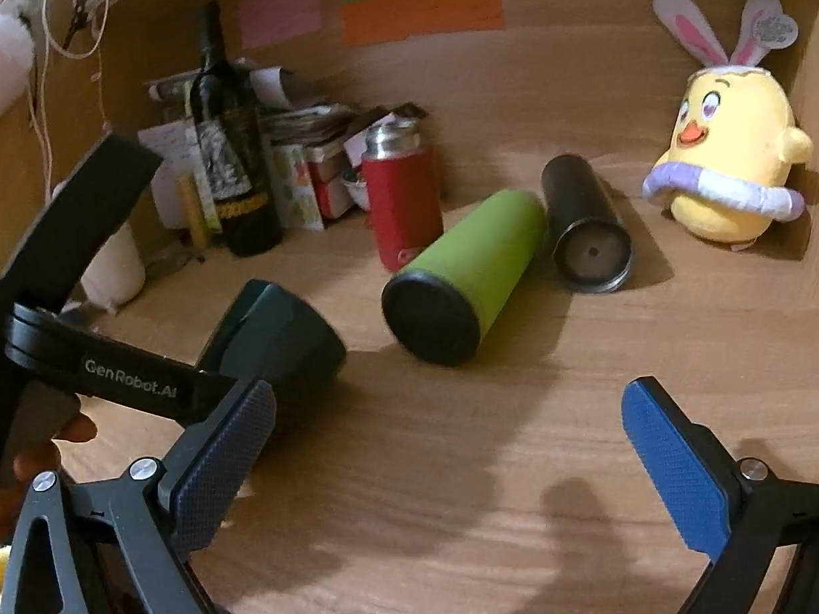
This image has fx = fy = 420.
[request] In a Cartesian frame with y pointing up over the image, would subtracting the y of the yellow chick plush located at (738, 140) from the y of the lime green tumbler give a negative or positive number?
A: positive
B: negative
[reply] B
[request] If x-coordinates increased from the right edge toward the left edge, would the lime green tumbler have a lower x-coordinate than the yellow chick plush?
A: no
B: yes
[reply] A
[request] Looking from the camera, should the label 'the yellow chick plush is on the right of the lime green tumbler' be rejected?
A: yes
B: no
[reply] B
